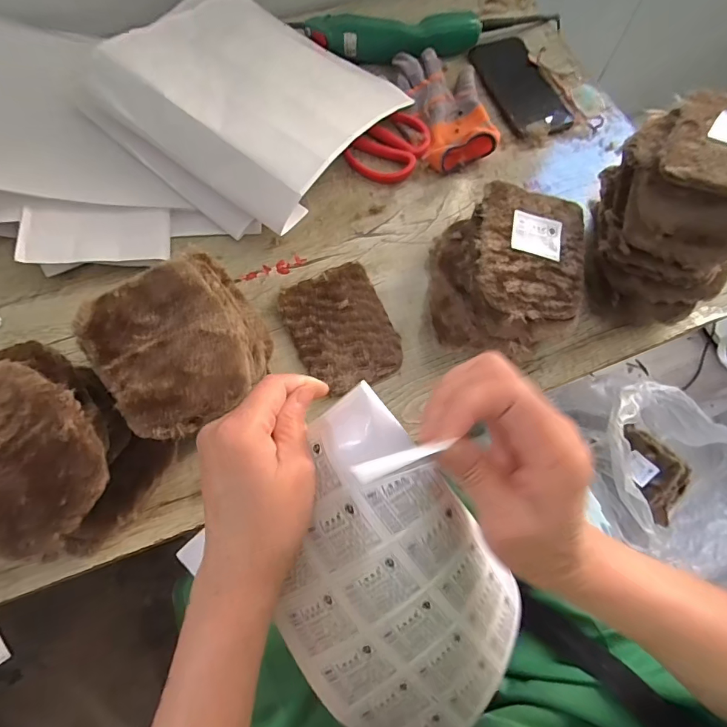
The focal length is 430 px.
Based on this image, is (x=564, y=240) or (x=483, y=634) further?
(x=564, y=240)

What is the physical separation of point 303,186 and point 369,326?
0.486 feet

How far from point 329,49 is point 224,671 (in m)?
0.640

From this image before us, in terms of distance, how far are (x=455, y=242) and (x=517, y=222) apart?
5.6 centimetres

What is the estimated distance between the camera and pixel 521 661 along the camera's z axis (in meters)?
0.351

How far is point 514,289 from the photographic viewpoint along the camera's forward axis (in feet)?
1.172

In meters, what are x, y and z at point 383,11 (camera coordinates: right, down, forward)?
(0.030, -0.530, 0.644)

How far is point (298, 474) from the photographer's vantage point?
228mm

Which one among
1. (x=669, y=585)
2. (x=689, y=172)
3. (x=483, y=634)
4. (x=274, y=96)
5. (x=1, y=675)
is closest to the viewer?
(x=669, y=585)

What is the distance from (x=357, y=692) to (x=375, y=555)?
0.096m

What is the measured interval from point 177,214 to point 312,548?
14.90 inches

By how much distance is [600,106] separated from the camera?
53.8cm

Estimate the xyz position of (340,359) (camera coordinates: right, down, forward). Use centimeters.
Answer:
(-2.2, -0.4, 40.0)

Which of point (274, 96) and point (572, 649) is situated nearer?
point (572, 649)

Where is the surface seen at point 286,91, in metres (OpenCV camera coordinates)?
(-0.081, -0.287, 0.451)

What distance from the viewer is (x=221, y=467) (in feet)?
0.731

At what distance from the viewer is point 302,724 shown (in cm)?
31.6

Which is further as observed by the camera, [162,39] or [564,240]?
[162,39]

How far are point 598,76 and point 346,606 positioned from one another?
4.173 feet

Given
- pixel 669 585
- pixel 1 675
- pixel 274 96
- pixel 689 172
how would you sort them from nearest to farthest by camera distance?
1. pixel 669 585
2. pixel 689 172
3. pixel 274 96
4. pixel 1 675

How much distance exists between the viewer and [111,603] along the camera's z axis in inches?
25.76

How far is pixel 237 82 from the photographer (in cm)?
44.7

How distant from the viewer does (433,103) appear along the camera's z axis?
0.518m
